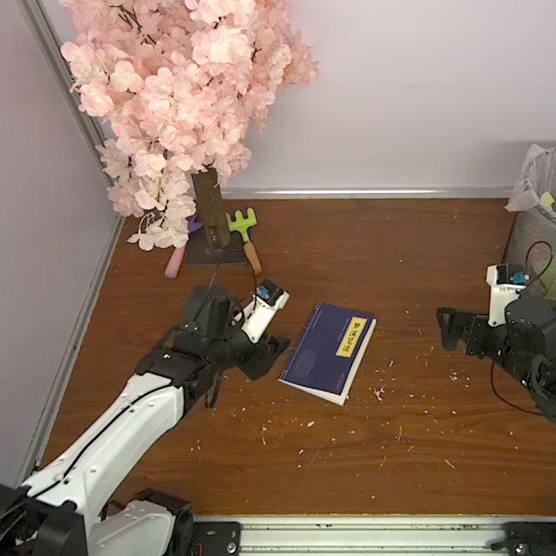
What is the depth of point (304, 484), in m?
0.816
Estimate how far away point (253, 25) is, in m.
0.595
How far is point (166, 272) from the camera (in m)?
1.076
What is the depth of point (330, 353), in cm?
94.0
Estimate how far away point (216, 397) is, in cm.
74.3
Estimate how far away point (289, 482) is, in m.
0.818
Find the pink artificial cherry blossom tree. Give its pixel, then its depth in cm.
(190, 47), 63.1 cm
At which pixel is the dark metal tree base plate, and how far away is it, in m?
(204, 246), 1.131 m
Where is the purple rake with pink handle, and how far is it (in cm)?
(173, 267), 107.5 cm
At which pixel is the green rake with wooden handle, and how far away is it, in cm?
(240, 223), 116.0 cm
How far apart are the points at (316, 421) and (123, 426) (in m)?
0.435
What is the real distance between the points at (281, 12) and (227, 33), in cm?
28.5
